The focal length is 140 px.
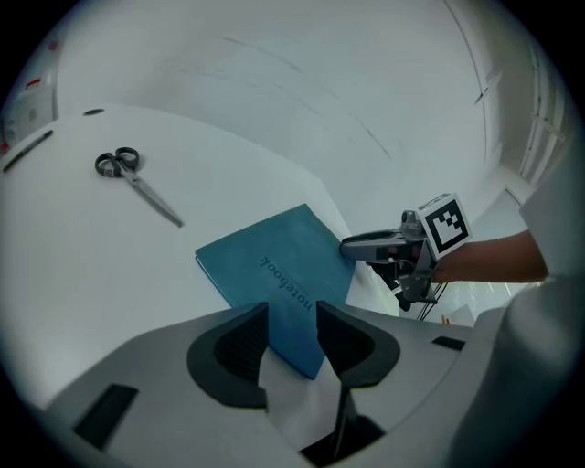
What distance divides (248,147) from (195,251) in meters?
0.350

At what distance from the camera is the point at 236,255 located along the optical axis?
137 millimetres

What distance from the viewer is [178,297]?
8.5cm

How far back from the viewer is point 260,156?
34.4cm

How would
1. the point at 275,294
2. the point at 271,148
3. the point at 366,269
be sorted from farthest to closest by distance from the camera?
the point at 271,148 > the point at 366,269 > the point at 275,294

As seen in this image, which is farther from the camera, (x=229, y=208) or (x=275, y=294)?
(x=229, y=208)

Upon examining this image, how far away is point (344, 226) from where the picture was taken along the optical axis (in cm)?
35.3

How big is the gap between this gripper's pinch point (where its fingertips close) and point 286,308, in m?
0.018

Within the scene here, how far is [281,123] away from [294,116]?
2.51 inches

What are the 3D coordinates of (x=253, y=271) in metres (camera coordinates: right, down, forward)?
(-0.036, 0.034, 0.128)

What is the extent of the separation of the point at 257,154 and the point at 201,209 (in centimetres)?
27.9

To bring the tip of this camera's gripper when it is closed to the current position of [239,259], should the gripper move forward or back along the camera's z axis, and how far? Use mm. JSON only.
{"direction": "forward", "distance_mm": 28}

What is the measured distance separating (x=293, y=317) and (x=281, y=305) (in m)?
0.015

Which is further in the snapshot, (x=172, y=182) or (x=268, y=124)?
(x=268, y=124)

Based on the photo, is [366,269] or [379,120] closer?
[366,269]

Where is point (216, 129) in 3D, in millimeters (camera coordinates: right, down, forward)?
(-224, -318, 322)

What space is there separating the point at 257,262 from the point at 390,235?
0.210 meters

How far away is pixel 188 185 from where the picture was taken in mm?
154

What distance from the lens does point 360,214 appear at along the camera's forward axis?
1.015 meters

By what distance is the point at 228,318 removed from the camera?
6.4 cm

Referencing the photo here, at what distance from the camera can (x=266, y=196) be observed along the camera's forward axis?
9.20 inches

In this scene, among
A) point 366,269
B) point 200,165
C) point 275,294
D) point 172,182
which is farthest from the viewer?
point 366,269

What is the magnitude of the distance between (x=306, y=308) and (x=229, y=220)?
5.13 inches

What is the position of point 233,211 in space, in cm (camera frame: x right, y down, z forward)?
(-7.5, -3.2, 17.1)

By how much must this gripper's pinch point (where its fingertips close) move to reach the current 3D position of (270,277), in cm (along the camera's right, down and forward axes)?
(-2.8, -1.4, 1.6)

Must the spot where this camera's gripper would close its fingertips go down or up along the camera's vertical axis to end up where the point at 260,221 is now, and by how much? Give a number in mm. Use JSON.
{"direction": "up", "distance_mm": 73}

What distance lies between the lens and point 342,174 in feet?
2.399
